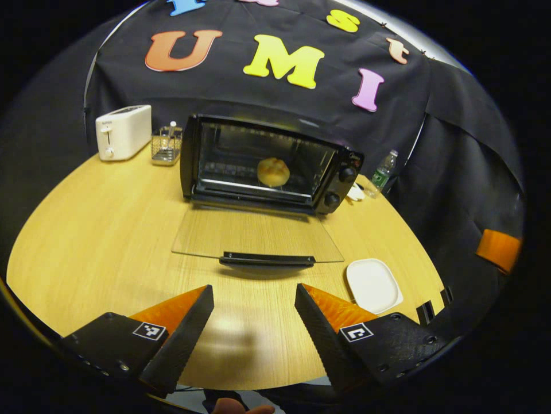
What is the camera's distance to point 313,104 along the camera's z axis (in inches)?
26.27

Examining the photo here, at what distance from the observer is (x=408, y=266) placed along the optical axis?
35.0 centimetres

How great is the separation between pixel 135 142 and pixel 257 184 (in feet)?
1.308

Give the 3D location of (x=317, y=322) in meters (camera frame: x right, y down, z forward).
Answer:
(0.028, 0.080, 0.090)

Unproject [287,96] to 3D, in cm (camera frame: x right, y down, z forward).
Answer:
(6.2, -51.5, 62.5)

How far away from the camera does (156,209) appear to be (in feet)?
0.916

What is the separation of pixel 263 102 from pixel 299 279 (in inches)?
27.82

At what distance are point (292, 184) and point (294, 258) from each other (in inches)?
7.84

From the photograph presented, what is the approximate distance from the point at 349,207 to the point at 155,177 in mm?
499

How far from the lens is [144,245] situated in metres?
0.214

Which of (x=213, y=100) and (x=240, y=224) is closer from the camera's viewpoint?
(x=240, y=224)

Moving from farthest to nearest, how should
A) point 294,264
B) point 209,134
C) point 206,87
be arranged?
point 206,87, point 209,134, point 294,264

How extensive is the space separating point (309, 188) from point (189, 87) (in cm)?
62.3

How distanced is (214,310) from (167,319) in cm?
12.2

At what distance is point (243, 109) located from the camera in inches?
24.52

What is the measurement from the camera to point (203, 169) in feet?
1.065

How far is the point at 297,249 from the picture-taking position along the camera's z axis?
0.299m

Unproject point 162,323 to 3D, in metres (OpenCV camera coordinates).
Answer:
(-0.063, 0.076, 0.069)

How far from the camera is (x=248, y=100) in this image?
0.604 meters

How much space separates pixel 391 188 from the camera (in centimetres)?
98.2

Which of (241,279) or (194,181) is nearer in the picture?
(241,279)

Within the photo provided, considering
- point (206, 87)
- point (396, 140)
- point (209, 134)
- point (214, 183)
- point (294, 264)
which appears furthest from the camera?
point (396, 140)

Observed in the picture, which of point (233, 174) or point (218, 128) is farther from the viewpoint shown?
point (233, 174)
